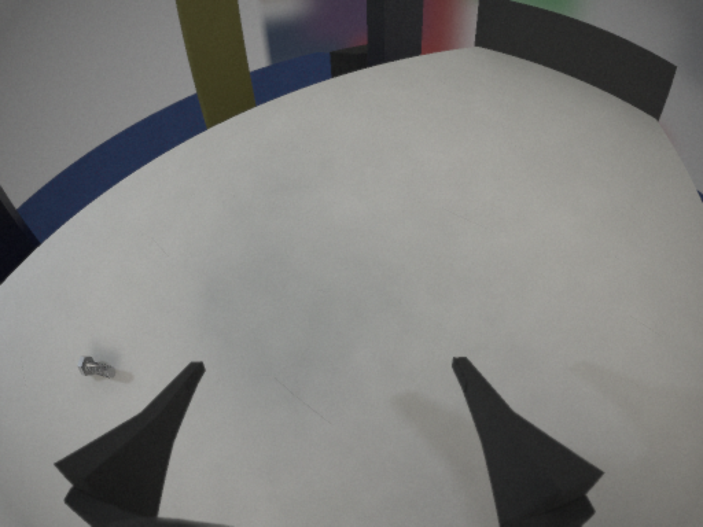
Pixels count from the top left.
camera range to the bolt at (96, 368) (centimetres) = 13.6
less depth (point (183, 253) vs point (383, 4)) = point (183, 253)
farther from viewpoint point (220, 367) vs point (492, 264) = point (492, 264)
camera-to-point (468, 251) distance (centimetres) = 20.1
